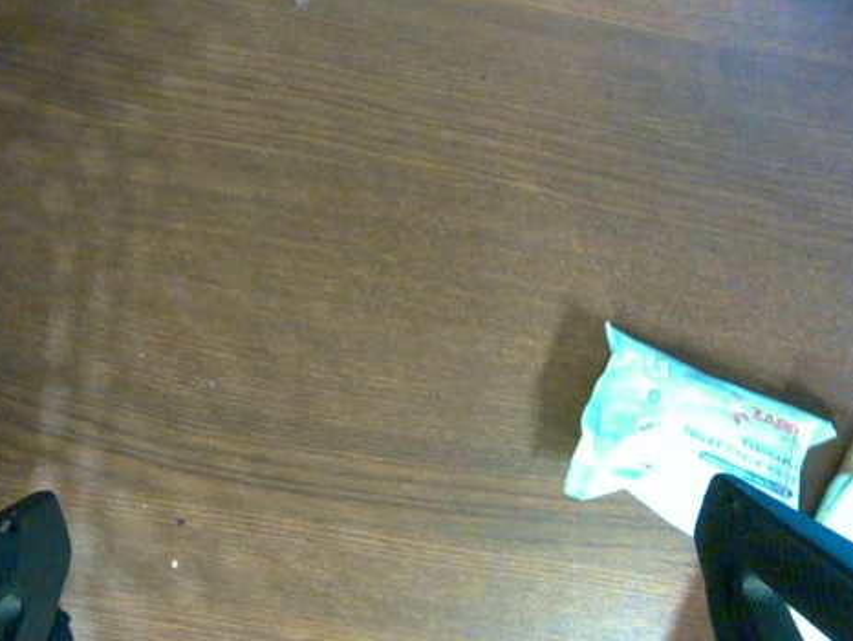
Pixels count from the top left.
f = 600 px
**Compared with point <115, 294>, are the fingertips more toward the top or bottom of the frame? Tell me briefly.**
The fingertips are nearer the bottom of the frame than point <115, 294>.

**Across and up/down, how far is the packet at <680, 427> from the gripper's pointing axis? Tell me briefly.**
Move the gripper 13.9 cm right and 8.9 cm down.

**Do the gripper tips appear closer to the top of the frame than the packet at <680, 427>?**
No.

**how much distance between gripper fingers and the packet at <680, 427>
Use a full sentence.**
From the end effector fingertips to the packet at <680, 427> it is 21.9 cm.

